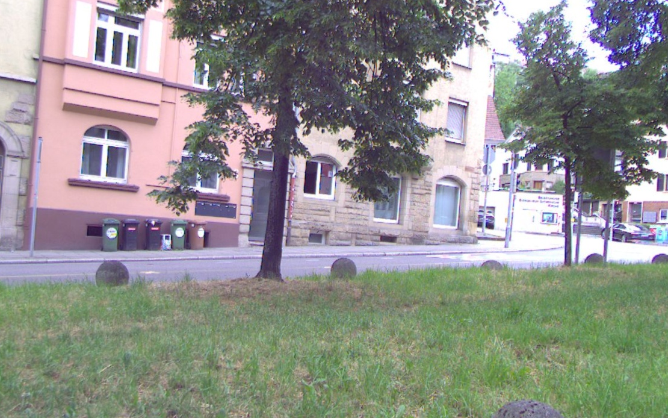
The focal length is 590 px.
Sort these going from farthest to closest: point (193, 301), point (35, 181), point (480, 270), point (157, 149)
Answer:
point (157, 149), point (35, 181), point (480, 270), point (193, 301)

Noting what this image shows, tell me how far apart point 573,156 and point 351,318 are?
9.95 meters

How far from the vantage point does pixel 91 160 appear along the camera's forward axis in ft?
68.9

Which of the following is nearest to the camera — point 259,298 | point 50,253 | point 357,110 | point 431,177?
point 259,298

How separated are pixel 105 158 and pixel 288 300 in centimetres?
1292

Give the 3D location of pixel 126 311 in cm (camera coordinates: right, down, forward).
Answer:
(-215, 102, 589)

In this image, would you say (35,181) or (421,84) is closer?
(421,84)

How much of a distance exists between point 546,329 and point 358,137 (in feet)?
14.7

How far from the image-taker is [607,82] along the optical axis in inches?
568

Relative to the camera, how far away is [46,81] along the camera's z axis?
16142mm

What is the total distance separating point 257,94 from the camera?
23.4ft

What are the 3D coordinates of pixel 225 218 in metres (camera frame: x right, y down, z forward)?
(-3.67, 0.33, 19.69)

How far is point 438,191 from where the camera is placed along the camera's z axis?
2711 centimetres

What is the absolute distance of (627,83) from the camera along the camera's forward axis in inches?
546

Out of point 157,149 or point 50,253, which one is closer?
point 50,253

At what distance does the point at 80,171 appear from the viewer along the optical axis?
17.0 meters

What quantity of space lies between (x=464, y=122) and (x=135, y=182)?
15.2m

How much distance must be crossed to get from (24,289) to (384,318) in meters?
4.21

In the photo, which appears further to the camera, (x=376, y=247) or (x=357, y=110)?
(x=376, y=247)

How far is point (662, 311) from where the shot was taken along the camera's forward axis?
8035 mm

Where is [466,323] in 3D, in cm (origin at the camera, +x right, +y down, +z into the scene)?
(135, 115, 641)

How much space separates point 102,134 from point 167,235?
359 cm

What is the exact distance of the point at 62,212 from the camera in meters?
16.4
